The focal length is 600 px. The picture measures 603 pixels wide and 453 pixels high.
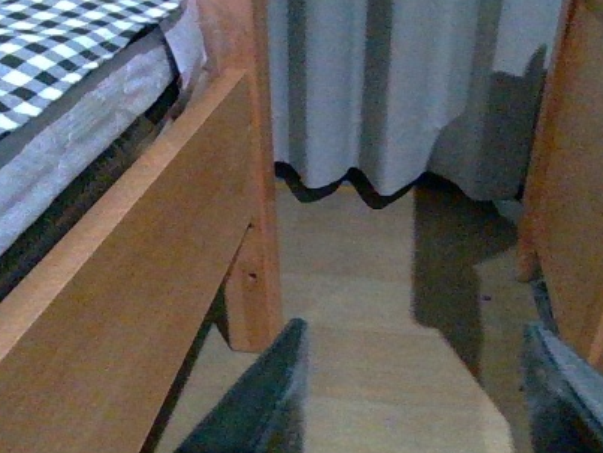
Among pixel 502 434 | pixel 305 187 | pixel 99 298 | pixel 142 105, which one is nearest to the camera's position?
pixel 99 298

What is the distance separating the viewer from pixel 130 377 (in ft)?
1.20

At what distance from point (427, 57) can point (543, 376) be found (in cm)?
94.4

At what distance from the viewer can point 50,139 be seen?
32.8cm

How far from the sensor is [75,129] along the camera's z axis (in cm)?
35.2

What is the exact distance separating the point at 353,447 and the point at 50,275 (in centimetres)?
47.0

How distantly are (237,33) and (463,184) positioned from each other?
654 mm

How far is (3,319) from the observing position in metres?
0.28

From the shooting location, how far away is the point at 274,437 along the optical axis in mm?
78

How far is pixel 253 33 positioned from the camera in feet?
1.81

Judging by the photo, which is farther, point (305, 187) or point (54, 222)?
point (305, 187)

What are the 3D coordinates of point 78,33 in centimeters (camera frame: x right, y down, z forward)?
(-13.5, -11.8, 37.5)

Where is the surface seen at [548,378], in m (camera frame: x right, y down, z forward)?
(0.036, 0.022, 0.085)

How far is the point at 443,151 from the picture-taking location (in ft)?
3.62

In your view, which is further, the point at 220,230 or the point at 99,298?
the point at 220,230

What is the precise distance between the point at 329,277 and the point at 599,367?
489 millimetres

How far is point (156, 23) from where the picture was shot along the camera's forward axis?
0.44 meters

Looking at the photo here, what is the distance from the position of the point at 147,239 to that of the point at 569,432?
1.082ft

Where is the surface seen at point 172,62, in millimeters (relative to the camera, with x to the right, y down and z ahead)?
(-99, -128, 473)

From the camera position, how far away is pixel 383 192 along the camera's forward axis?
111.1 cm

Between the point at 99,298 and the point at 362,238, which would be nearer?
the point at 99,298

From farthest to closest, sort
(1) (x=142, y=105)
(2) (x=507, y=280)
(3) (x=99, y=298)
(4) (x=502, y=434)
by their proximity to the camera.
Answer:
(2) (x=507, y=280) > (4) (x=502, y=434) > (1) (x=142, y=105) > (3) (x=99, y=298)

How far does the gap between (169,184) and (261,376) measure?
34.1cm
